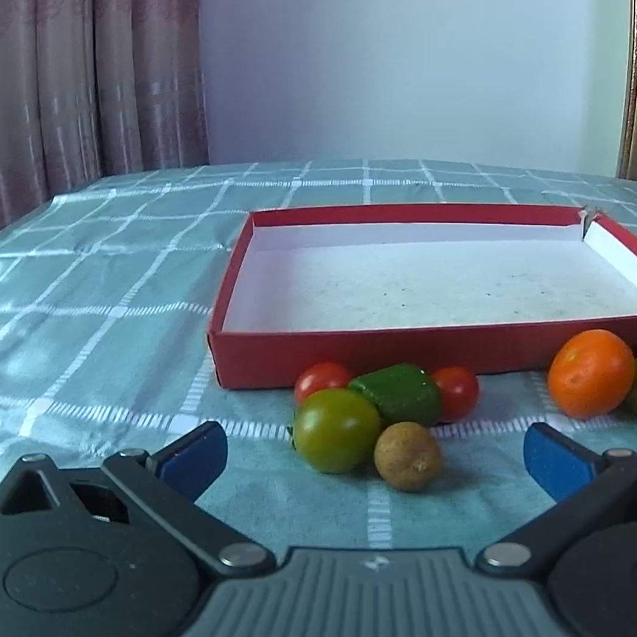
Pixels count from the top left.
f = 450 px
How far apart are the orange fruit seen at column 591, row 373 and the cloth seen at column 61, row 341 in real space, point to point? Report lengths in cm. Just the number.
31.3
How far apart are the small round brown fruit seen at column 407, row 450 and the shallow red cardboard tray seen at column 477, row 286 in real space, point to point? Report lengths in cm. Just the number.
18.6
In terms of depth, which comes first from the camera: the shallow red cardboard tray or the small round brown fruit seen at column 407, row 450?
small round brown fruit
In this image, is the small round brown fruit seen at column 407, row 450 narrower than 0.99 centimeters?
nope
